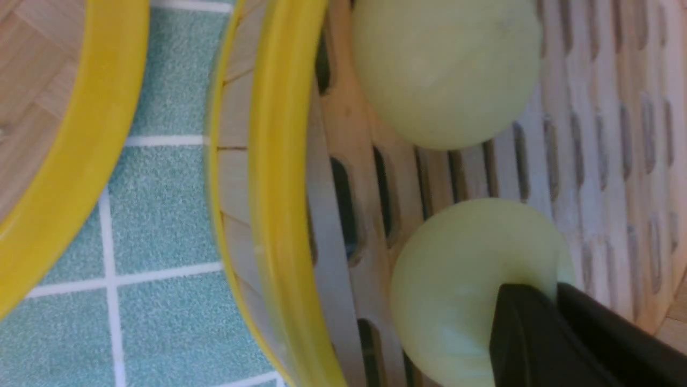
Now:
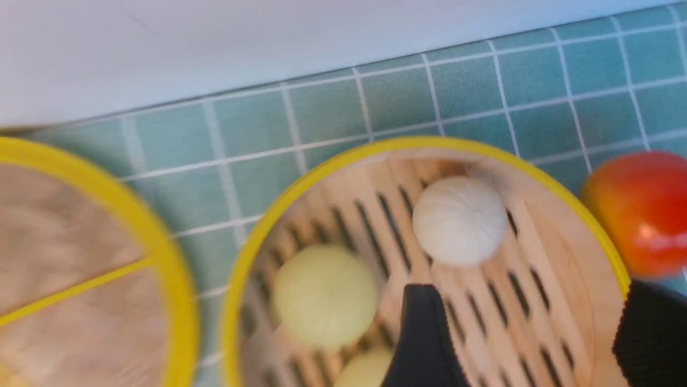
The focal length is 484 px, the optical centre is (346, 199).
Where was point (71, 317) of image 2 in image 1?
out of view
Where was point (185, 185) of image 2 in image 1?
out of view
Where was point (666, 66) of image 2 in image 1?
out of view
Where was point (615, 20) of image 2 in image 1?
out of view
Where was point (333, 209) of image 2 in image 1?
out of view
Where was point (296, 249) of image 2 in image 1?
out of view
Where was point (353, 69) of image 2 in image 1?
out of view
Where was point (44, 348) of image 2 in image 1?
out of view
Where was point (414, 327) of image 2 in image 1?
on the gripper
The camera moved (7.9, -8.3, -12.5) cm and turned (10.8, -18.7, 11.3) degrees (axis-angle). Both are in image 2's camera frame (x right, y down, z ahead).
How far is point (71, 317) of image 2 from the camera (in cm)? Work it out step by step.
In image 1: out of view, so can't triangulate
Depth by eye ≈ 24.9 cm
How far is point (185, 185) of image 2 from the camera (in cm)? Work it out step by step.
In image 1: out of view, so can't triangulate
Depth by eye ≈ 28.9 cm
